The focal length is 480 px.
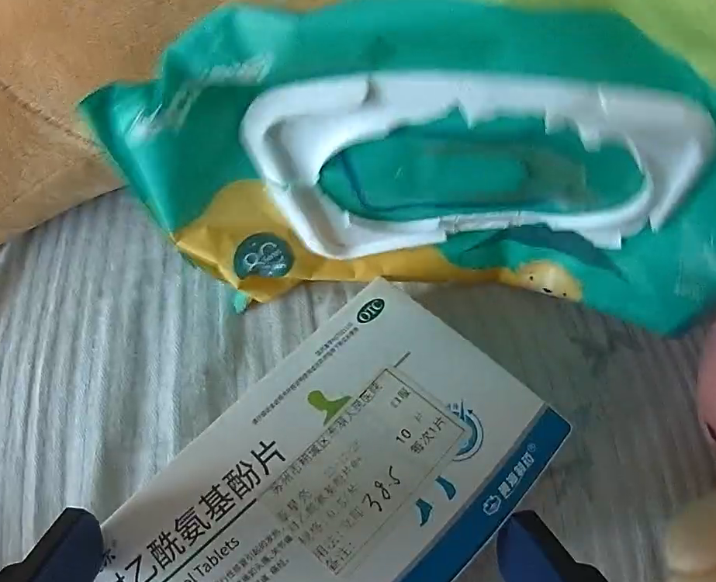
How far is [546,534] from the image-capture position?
9.0 centimetres

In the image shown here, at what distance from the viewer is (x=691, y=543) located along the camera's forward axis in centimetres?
9.4

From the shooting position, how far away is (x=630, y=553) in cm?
11.0

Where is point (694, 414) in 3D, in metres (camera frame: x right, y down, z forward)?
(0.121, 0.037, 0.135)

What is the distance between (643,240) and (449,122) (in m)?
0.065

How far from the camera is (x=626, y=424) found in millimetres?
134

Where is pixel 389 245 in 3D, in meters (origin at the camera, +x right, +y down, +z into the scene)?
(0.008, -0.012, 0.122)

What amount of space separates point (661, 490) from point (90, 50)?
0.664ft

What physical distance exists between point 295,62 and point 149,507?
0.345ft

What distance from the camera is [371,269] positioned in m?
0.144

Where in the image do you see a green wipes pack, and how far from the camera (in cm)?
(451, 138), 9.3 cm

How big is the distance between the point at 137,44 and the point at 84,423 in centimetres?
11.3

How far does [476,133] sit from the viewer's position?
0.301 ft

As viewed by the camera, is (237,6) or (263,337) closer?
(237,6)

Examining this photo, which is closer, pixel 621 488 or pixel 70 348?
pixel 621 488

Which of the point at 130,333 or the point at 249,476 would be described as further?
the point at 130,333

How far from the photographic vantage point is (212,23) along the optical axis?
0.231 ft

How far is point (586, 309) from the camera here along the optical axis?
15.8cm
